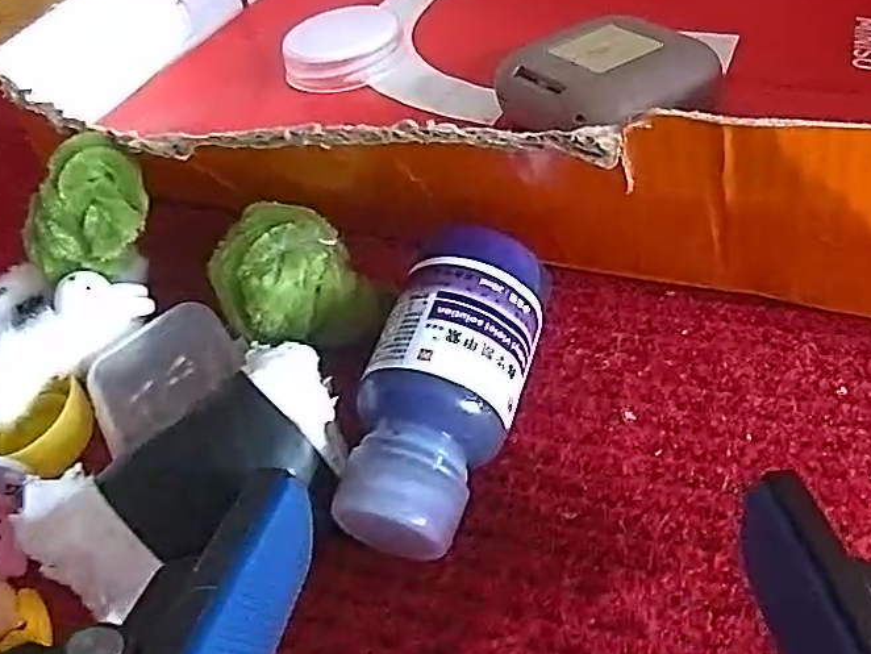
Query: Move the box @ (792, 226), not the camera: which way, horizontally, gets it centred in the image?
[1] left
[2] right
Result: 1
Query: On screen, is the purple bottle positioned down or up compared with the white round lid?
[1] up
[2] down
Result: 2
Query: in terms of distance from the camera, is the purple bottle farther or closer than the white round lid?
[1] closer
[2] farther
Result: 1
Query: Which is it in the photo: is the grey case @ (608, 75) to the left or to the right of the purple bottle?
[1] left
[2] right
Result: 2
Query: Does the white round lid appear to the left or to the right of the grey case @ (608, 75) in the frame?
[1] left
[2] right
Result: 1
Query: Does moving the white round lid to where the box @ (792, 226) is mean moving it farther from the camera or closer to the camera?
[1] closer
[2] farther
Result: 1
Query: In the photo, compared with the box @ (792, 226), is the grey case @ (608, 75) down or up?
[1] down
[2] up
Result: 2
